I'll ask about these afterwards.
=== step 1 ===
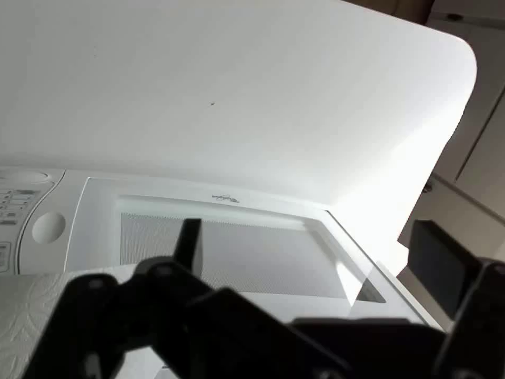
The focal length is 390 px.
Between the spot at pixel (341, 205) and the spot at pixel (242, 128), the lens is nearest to the spot at pixel (242, 128).
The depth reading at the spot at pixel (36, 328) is 9.2 inches.
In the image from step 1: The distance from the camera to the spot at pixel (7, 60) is 17.0 inches.
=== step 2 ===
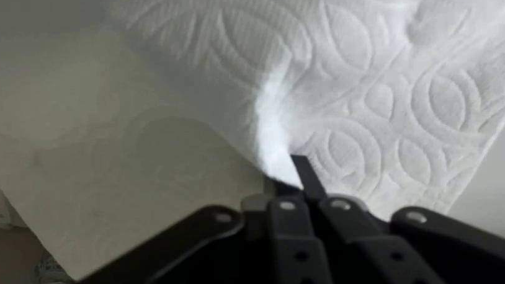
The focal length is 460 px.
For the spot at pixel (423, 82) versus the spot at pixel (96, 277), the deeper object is the spot at pixel (423, 82).
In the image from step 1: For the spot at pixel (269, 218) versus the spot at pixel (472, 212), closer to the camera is the spot at pixel (269, 218).
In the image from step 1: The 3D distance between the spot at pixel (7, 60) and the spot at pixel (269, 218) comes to 15.5 inches.
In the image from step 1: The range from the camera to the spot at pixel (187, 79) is 19.7 inches.
